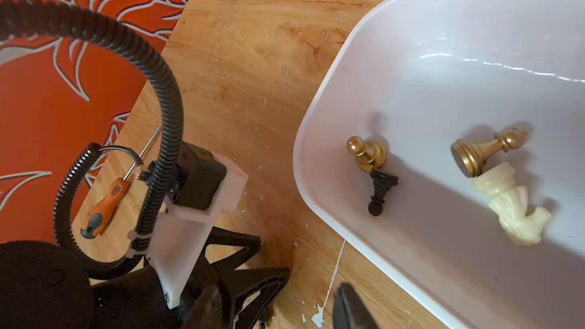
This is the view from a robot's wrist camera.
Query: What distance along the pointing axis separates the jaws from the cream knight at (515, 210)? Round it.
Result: 8 centimetres ahead.
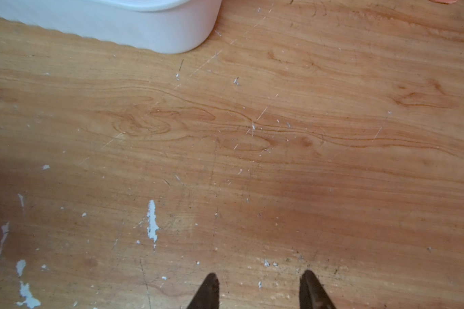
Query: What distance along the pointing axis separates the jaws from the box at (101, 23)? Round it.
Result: 13 centimetres ahead.
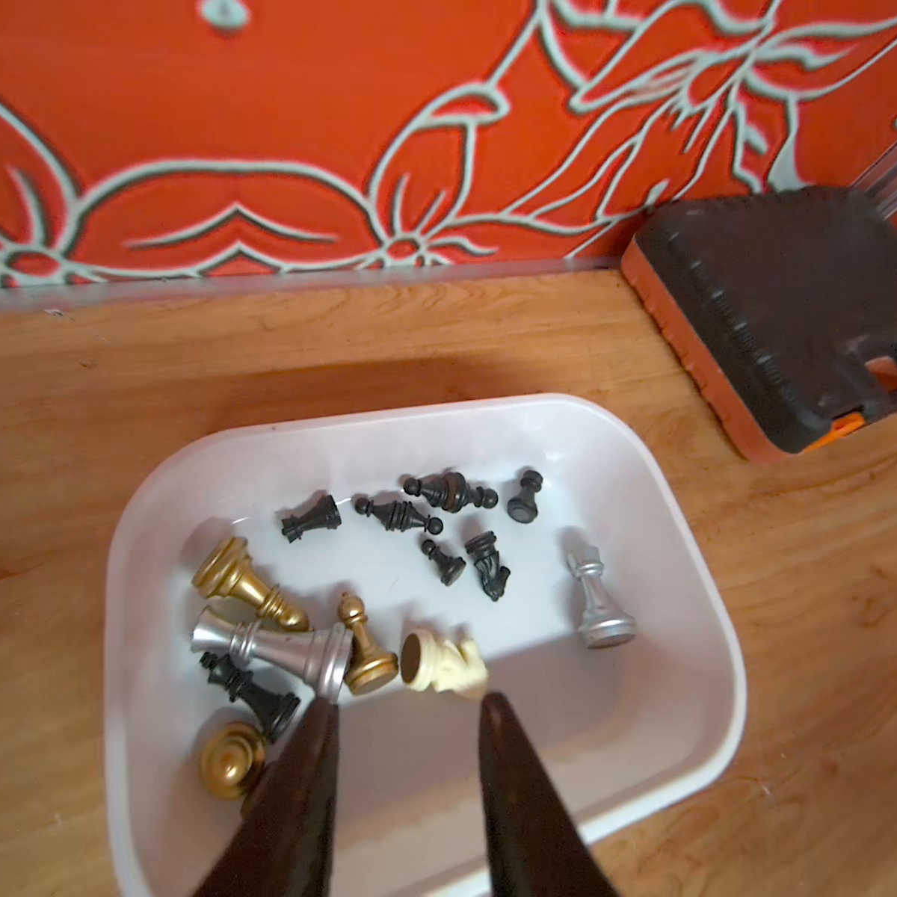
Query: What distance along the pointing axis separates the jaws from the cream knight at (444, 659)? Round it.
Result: 10 centimetres ahead.
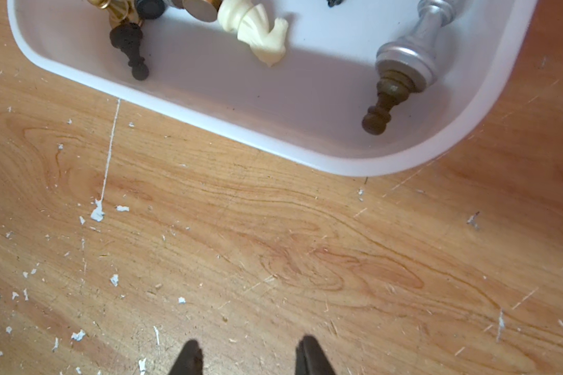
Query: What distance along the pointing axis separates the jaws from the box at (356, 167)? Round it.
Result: 5 centimetres ahead.
